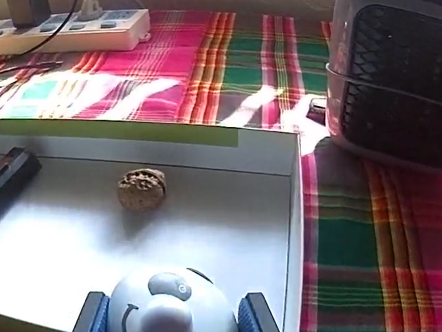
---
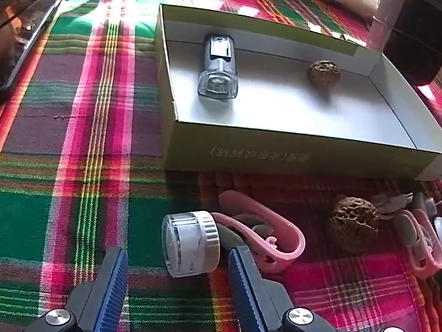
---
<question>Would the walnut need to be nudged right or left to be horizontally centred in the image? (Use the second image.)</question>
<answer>Left.</answer>
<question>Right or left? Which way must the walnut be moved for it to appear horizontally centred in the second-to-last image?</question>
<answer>Right.</answer>
